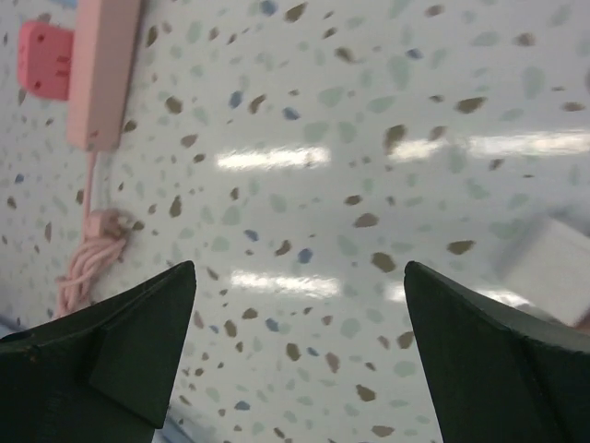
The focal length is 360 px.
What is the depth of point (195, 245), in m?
0.376
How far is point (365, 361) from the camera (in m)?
0.330
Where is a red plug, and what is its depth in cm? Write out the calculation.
Location: (46, 45)
Edge pixels: (41, 97), (47, 24)
Span in pixels = √((47 - 41)² + (97 - 24)²) = 73 px
Physical span ≈ 6.2 cm
Depth = focal length × physical span / span in pixels = 360 × 6.2 / 73 = 30.6 cm
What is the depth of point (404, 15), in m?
0.270
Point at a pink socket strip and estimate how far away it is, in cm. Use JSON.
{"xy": [80, 66], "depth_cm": 32.7}
